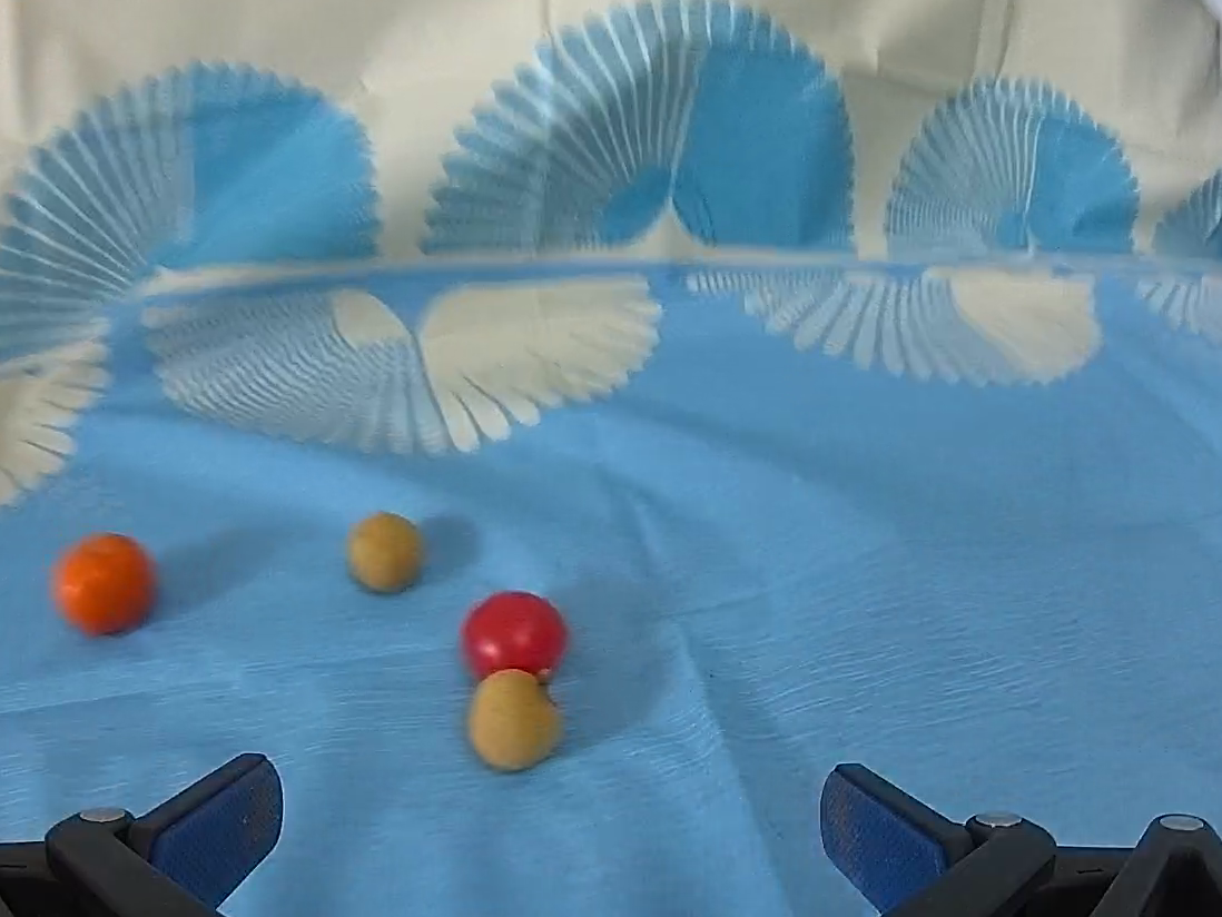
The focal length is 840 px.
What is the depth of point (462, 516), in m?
0.310
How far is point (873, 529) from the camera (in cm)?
29.0
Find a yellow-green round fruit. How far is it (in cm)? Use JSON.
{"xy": [514, 720], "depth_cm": 22.4}
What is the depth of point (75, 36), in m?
0.354
